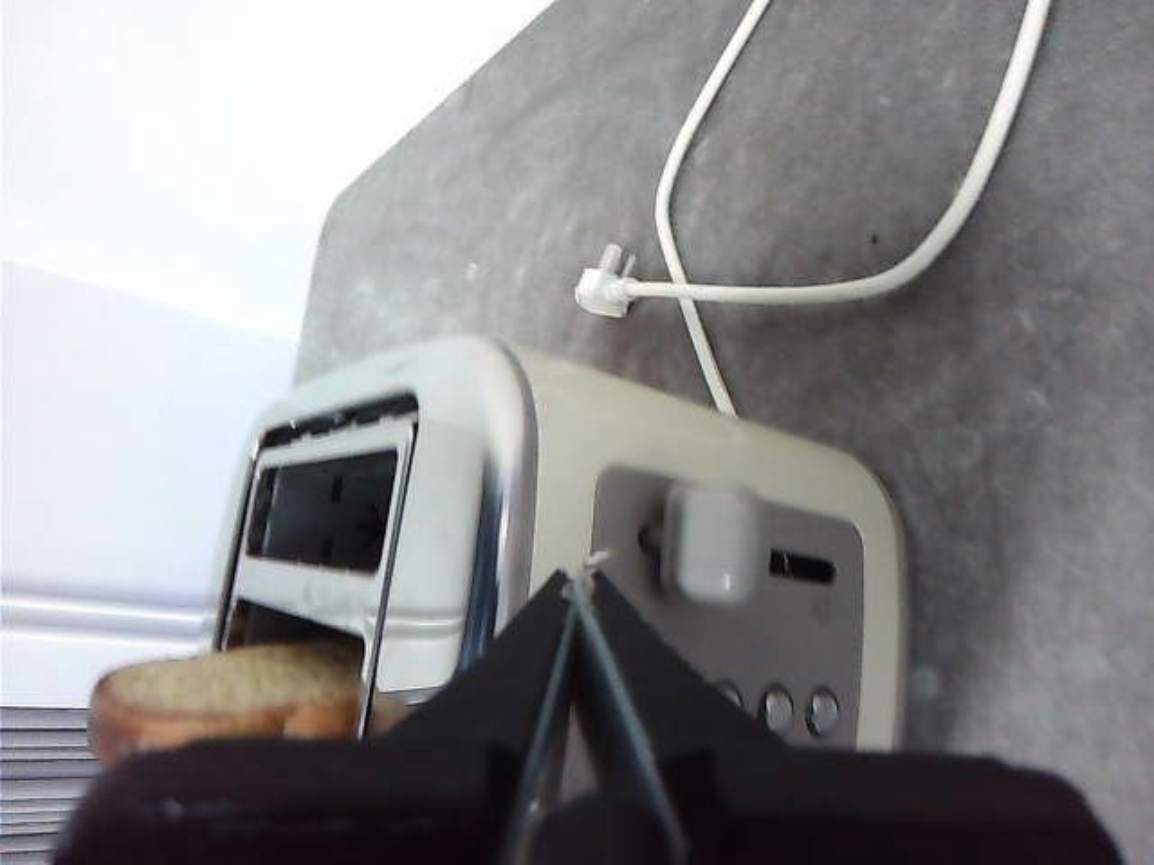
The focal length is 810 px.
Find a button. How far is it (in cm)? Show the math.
Location: (823, 710)
Opposite edges: (823, 687), (823, 736)
Size in pixels = 736 - 687 = 49 px
True size ≈ 1.4 cm
Depth = focal length × true size / size in pixels = 810 × 1.4 / 49 = 23.1 cm
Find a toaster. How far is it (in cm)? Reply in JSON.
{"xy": [422, 482], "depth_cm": 21.4}
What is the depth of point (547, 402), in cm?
20.7
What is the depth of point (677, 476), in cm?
22.1
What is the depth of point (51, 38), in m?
0.899
